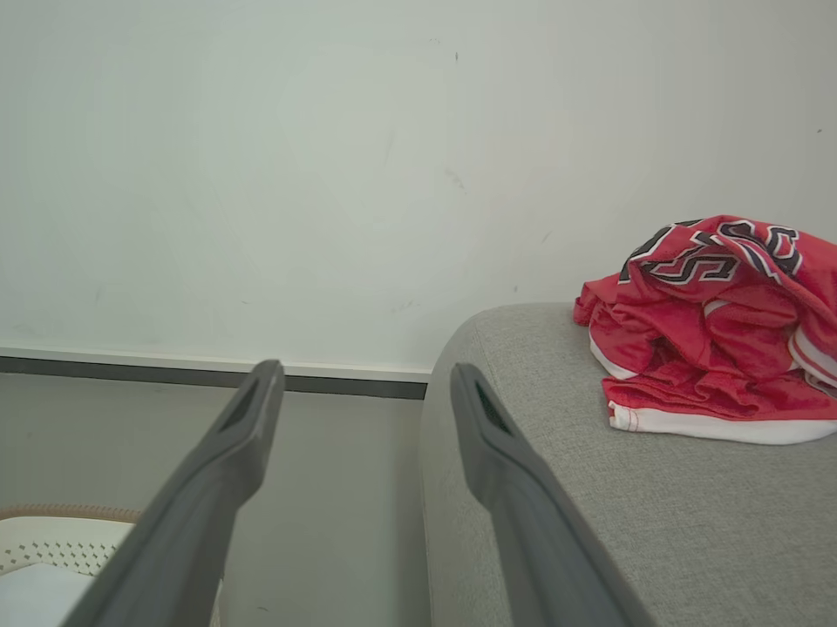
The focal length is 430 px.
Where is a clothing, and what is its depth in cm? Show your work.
Pixel: (751, 320)
Edge pixels: (746, 441), (768, 223)
Span in pixels = √((768 − 746)² + (441 − 223)²) = 219 px
Physical span ≈ 14.2 cm
Depth = focal length × physical span / span in pixels = 430 × 14.2 / 219 = 27.9 cm
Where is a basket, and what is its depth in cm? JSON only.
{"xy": [64, 536], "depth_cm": 45.7}
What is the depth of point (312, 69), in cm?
58.6
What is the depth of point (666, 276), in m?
0.30
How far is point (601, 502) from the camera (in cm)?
25.8
